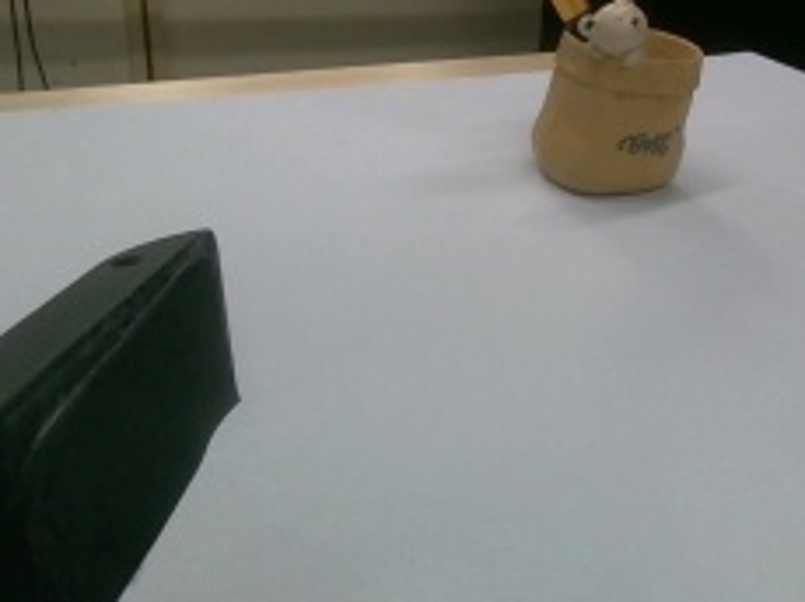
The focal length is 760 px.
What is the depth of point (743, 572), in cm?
20.2
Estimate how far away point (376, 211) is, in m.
0.36
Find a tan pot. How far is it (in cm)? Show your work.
Position in the image: (614, 110)
Edges: (547, 96), (684, 125)
Span in the image = sqrt((684 - 547)^2 + (125 - 96)^2) = 140 px
Real span ≈ 7.4 cm
Distance from the camera = focal length * real span / span in the image = 760 * 7.4 / 140 = 40.2 cm
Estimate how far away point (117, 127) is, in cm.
40.6
